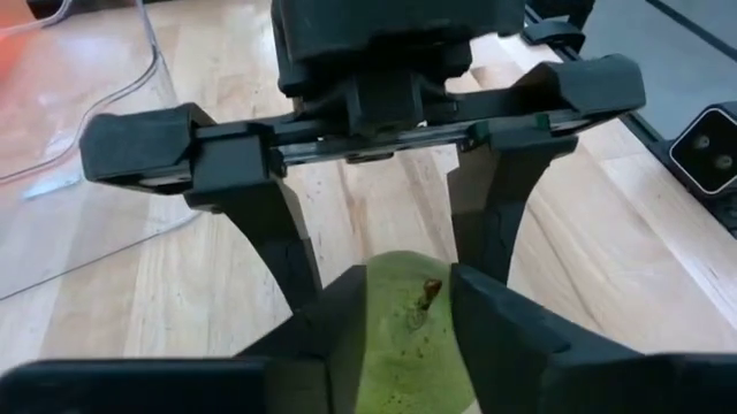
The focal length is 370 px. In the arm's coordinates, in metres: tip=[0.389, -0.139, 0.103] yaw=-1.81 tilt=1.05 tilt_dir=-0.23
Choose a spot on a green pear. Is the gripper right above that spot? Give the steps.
Green pear: pixel (416, 381)
Spot straight below the gripper: (403, 304)
Gap right in the picture: about 0.004 m
Gap up in the picture: about -0.022 m
Picture right, in the arm's axes = (cos(yaw), sin(yaw)) = (cos(-1.81), sin(-1.81)) = (-0.237, -0.972)
Picture up, in the arm's axes = (-sin(yaw), cos(yaw)) = (0.972, -0.237)
Move = gap right * picture right + gap up * picture up = 0.004 * (-0.237, -0.972) + (-0.022) * (0.972, -0.237) = (-0.022, 0.001) m
Target = tip + move = (0.389, -0.139) + (-0.022, 0.001) = (0.367, -0.138) m
Distance to move = sqrt((-0.022)^2 + 0.001^2) = 0.022 m
Lined up (within 0.02 m)? 0.022 >= 0.02, so no
